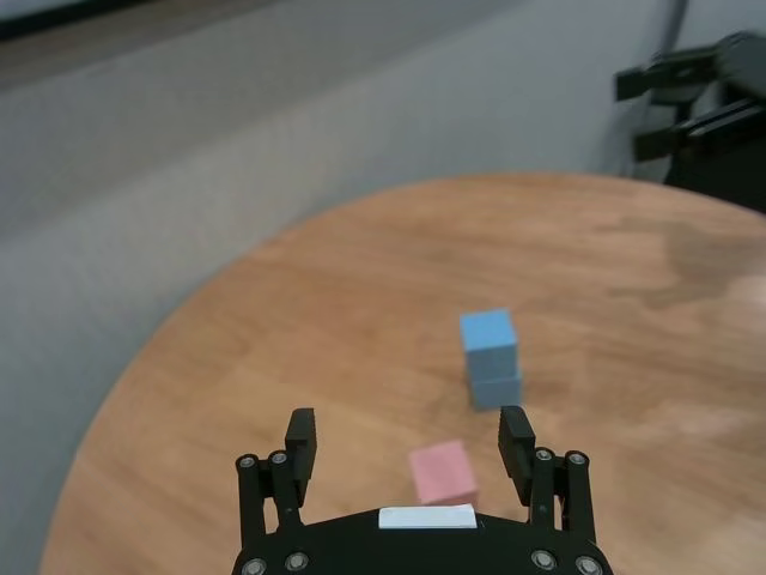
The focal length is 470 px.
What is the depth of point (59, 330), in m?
0.394
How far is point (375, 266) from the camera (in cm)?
44.0
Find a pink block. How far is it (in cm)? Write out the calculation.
Pixel: (443, 472)
Edges: (415, 485), (472, 471)
Span in the image = √((472 − 415)² + (485 − 471)²) = 59 px
Real span ≈ 3.0 cm
Distance = focal length × real span / span in the image = 470 × 3.0 / 59 = 23.9 cm
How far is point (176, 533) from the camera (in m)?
0.275
